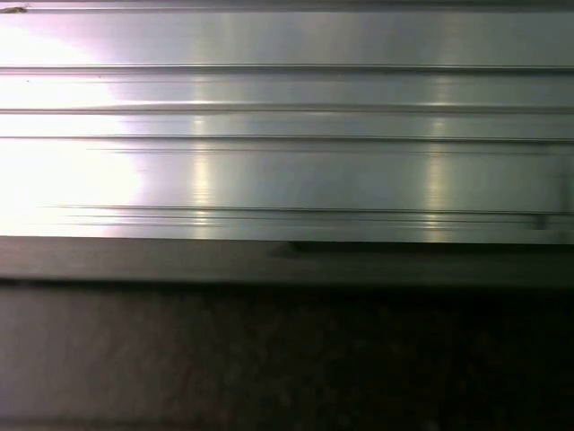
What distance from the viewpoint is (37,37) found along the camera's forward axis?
0.651ft

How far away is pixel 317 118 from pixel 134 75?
104mm

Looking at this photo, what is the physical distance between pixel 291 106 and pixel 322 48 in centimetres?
3.4

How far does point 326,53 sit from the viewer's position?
0.617 feet

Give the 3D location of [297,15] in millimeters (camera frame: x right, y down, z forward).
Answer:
(6, -109, 188)

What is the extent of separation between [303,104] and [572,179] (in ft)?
0.50

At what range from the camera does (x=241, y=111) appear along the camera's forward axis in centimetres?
19.5

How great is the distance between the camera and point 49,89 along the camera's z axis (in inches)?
7.90

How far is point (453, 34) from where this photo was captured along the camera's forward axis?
0.18 metres

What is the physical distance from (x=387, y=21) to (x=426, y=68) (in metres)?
0.03

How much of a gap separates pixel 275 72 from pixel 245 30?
2.8 cm

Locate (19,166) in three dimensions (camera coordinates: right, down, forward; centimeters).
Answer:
(-16.0, -3.3, 21.1)

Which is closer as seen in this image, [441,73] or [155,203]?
[441,73]

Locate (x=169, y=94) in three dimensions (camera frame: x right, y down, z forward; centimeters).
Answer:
(-6.4, -6.9, 19.5)

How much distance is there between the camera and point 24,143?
0.686 ft

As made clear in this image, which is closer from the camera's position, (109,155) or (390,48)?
(390,48)

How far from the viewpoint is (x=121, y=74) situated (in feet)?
0.64

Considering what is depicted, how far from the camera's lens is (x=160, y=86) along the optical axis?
195 millimetres

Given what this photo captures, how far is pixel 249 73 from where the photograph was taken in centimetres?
19.1

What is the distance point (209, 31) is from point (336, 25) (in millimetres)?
69
